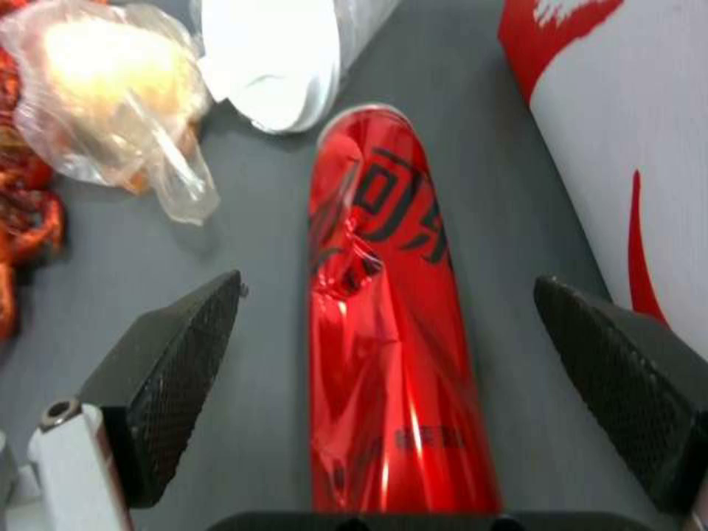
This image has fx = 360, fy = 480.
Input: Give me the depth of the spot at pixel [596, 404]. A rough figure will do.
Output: The depth is 4 in.
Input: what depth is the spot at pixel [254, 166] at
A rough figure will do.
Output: 9 in from the camera.
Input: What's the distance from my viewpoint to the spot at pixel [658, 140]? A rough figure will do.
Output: That's 5 in.
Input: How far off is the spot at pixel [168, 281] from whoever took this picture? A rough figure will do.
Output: It's about 8 in away.
